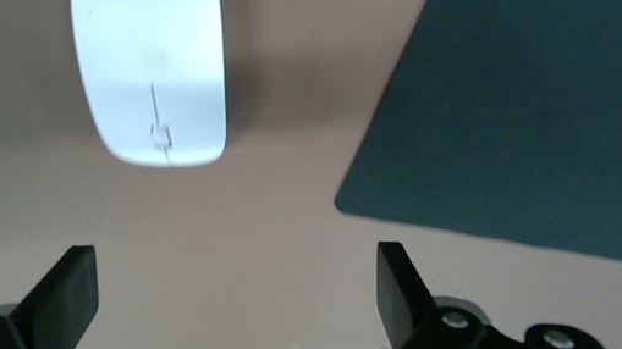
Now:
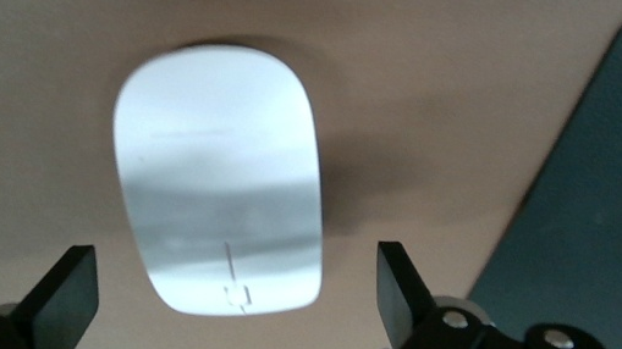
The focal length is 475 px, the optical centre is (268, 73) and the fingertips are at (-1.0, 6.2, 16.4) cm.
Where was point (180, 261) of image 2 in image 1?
[117, 102]
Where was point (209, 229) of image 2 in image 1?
[139, 73]
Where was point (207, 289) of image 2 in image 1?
[138, 132]
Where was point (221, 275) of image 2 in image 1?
[149, 117]
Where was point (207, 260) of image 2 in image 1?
[137, 102]
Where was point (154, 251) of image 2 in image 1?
[98, 91]
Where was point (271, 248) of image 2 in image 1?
[186, 97]
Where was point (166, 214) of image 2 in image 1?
[107, 57]
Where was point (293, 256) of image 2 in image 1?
[203, 106]
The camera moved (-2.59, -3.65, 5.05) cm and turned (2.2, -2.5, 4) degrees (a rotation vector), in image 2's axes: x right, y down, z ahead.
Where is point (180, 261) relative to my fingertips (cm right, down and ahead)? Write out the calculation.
Same point in image 1: (117, 102)
Lens distortion: small
Without the rotation = (117, 102) rotated by (-2.2, 2.5, -4) degrees = (142, 130)
Parallax in y = 130 - 261 = -131 px
Pixels from centre = 130 - 73 = 57 px
Depth = (focal length * move down - pixels from centre * move ahead) / parallax = (475 * (-3.65) - 57 * 5.05) / (-131) = (-1733.75 - 287.85) / (-131) = -2021.6 / (-131) = 15.4 cm
Right of the camera = (x - centre x) * depth / focal length = (180 - 268) * 15.4 / 475 = -2.9 cm
Down from the camera = (y - centre y) * depth / focal length = (261 - 73) * 15.4 / 475 = 6.1 cm
From the fingertips = (right, down, depth) - fingertips = (-2.9, 6.1, 15.4) - (-1.0, 6.2, 16.4) = (-1.9, -0.1, -1.0) cm
If I closed now, would that point be between the fingertips? yes
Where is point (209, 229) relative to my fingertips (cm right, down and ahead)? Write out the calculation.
Same point in image 1: (139, 73)
Lens distortion: small
Without the rotation = (139, 73) rotated by (-2.2, 2.5, -4) degrees = (162, 99)
Parallax in y = 99 - 229 = -130 px
Pixels from centre = 99 - 73 = 26 px
Depth = (focal length * move down - pixels from centre * move ahead) / parallax = (475 * (-3.65) - 26 * 5.05) / (-130) = (-1733.75 - 131.3) / (-130) = -1865.05 / (-130) = 14.3 cm
Right of the camera = (x - centre x) * depth / focal length = (209 - 268) * 14.3 / 475 = -1.8 cm
Down from the camera = (y - centre y) * depth / focal length = (229 - 73) * 14.3 / 475 = 4.7 cm
From the fingertips = (right, down, depth) - fingertips = (-1.8, 4.7, 14.3) - (-1.0, 6.2, 16.4) = (-0.8, -1.5, -2.1) cm
If I closed now, would that point be between the fingertips? maybe
